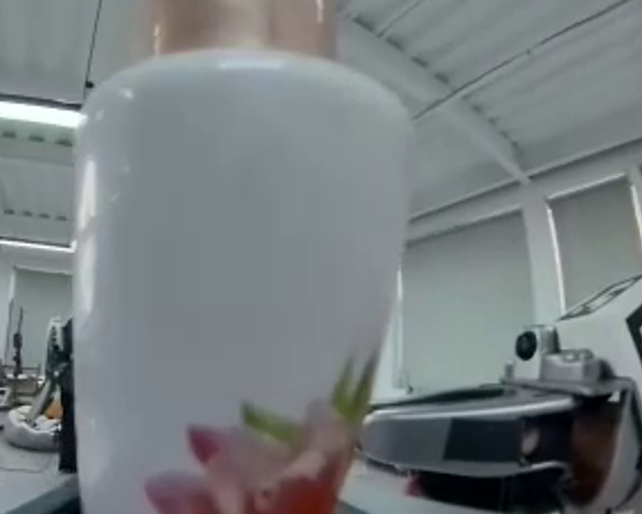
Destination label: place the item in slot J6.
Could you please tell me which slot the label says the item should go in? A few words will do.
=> Slot J6
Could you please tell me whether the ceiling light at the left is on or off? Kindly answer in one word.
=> On
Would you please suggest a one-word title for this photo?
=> Workshop
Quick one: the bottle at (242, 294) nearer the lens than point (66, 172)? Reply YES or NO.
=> YES
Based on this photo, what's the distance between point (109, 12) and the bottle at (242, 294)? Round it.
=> 2.3 m
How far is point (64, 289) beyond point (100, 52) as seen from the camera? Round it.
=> 3.0 m
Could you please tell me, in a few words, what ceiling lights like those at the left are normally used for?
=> Lighting up the room
